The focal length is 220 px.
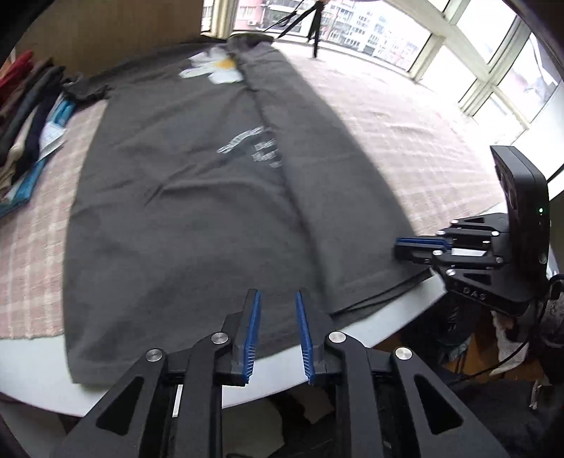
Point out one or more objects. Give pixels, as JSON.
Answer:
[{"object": "dark grey T-shirt", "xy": [197, 197]}]

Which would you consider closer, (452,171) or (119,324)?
(119,324)

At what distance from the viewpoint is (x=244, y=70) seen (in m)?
0.308

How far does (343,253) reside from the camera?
20.1 cm

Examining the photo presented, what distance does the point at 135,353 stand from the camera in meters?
0.135

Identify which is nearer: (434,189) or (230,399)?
(230,399)

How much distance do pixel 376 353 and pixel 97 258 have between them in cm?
23.7

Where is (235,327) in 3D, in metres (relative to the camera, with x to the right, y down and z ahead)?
(-0.019, 0.040, 0.081)

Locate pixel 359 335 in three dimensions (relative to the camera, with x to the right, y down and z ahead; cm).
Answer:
(7.3, 9.8, 17.7)

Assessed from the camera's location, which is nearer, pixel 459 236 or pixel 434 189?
pixel 459 236

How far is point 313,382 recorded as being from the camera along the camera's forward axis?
0.199 ft

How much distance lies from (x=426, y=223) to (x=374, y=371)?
0.836ft

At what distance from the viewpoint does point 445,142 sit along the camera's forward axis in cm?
43.1

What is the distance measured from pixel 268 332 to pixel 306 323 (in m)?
0.093

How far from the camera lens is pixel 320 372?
0.060 metres

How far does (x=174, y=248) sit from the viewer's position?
182 millimetres

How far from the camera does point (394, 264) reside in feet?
0.678

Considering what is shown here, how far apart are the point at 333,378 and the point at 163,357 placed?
0.060m
